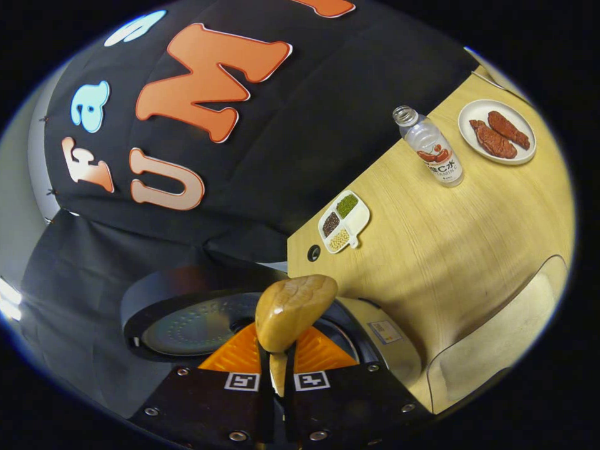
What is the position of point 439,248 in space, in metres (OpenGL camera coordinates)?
(0.266, -0.047, -0.312)

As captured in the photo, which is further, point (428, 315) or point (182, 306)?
point (428, 315)

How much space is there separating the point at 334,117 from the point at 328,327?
547 mm

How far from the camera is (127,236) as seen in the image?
32.50 inches

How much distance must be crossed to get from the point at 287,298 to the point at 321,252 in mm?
552

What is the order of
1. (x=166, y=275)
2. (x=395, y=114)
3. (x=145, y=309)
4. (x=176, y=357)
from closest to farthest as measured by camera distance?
(x=145, y=309), (x=166, y=275), (x=176, y=357), (x=395, y=114)

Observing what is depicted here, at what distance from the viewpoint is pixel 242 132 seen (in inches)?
19.72

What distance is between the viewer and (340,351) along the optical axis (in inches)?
3.54

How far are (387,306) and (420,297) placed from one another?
0.079 meters

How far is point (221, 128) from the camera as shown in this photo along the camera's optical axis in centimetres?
47.6

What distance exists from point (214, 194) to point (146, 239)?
586mm

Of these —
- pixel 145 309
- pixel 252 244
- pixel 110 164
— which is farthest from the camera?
pixel 252 244

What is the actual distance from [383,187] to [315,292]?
19.14 inches

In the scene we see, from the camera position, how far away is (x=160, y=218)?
83.3 cm

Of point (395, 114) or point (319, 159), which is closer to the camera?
point (395, 114)

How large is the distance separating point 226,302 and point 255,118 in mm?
506

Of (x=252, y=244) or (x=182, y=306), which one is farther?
(x=252, y=244)

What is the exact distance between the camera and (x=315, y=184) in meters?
0.701

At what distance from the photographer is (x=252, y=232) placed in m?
1.056

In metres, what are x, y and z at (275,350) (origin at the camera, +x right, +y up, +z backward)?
(-0.011, -0.079, -0.091)

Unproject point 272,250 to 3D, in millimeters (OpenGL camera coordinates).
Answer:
(-163, -175, -1178)

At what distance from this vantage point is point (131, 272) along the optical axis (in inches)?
27.47

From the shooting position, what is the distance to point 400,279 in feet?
1.183
